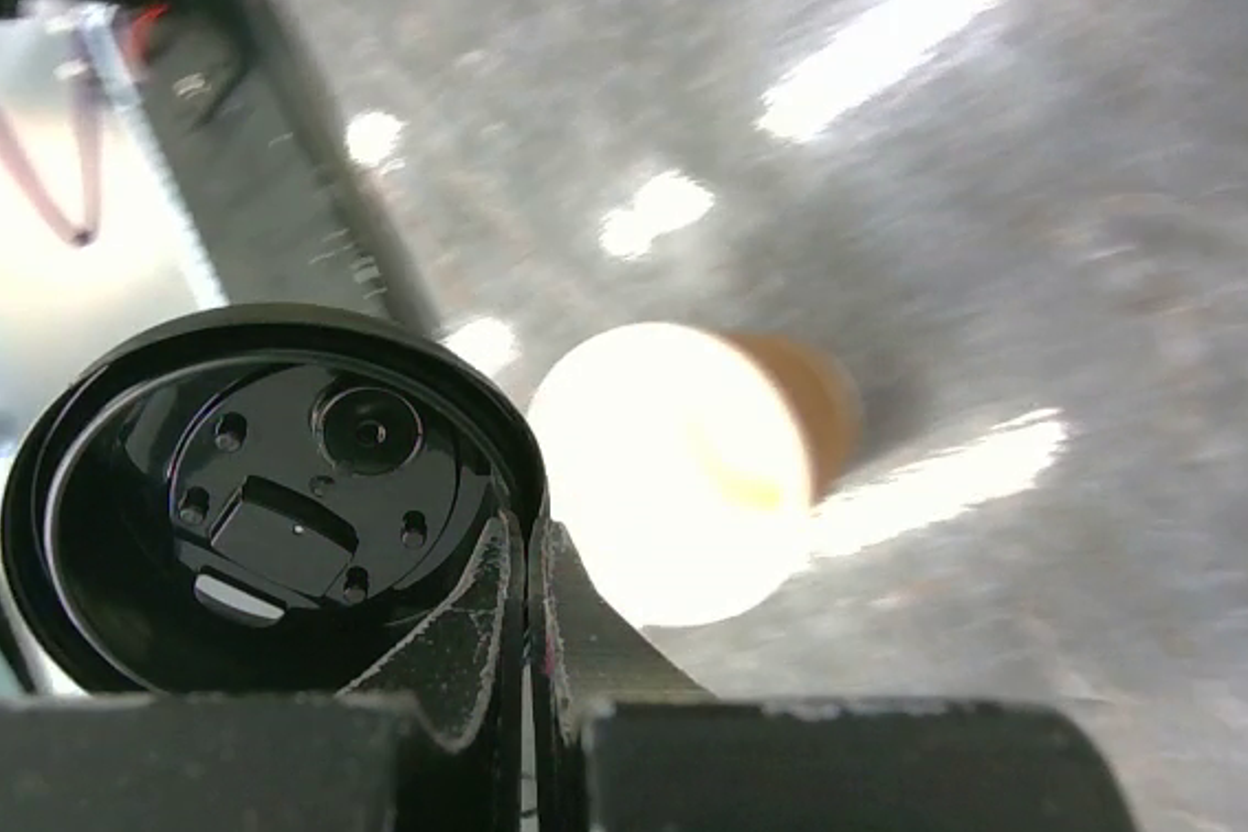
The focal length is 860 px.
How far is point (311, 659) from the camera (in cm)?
16.5
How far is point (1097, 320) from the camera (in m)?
0.255
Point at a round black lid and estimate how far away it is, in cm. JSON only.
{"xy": [271, 491], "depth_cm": 15.8}
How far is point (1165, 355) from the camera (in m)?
0.247
